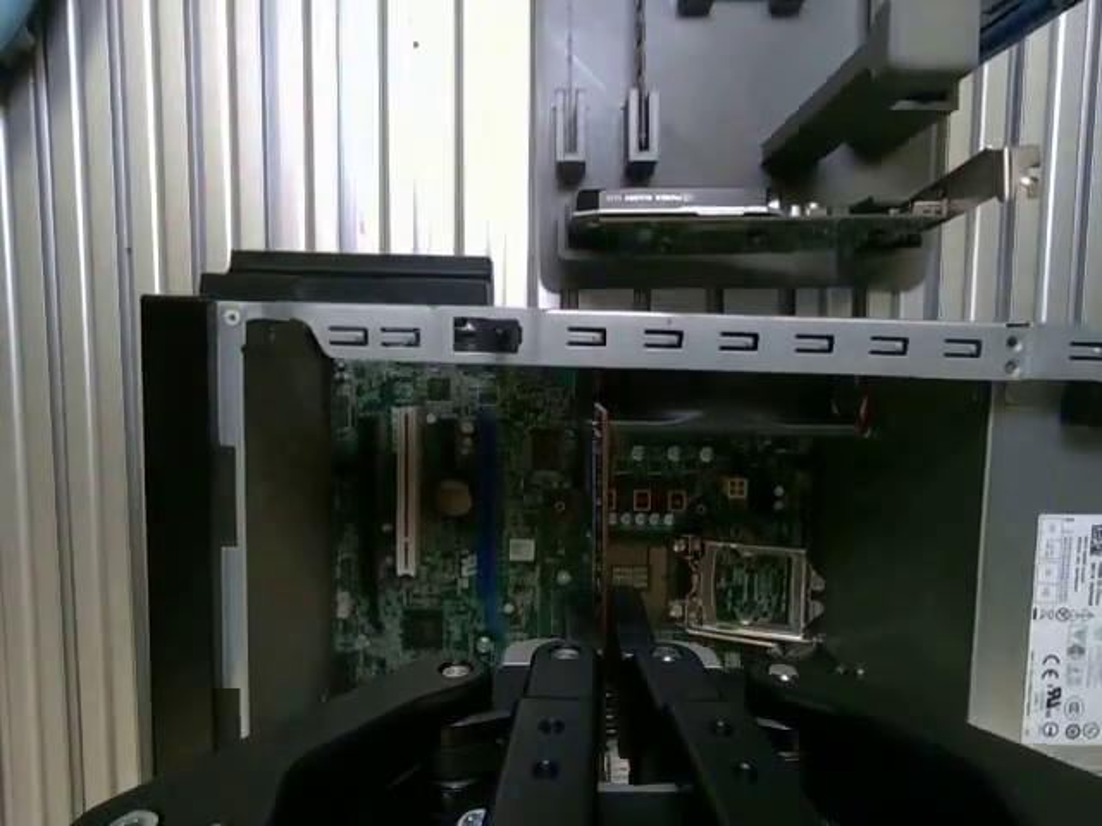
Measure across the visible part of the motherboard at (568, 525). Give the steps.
Actual size ~ 25.1 cm
Opposite edges: (333, 522), (803, 528)
Size in the image = sqrt((803 - 333)**2 + (528 - 522)**2) = 470 px
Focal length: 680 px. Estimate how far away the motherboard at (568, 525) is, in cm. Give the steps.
Depth = focal length * actual size / size in the image = 680 * 25.1 / 470 = 36.3 cm
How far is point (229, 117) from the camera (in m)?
0.354
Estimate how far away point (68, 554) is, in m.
0.371
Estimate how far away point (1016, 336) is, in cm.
19.7
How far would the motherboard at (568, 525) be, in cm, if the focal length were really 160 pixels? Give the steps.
Depth = focal length * actual size / size in the image = 160 * 25.1 / 470 = 8.5 cm
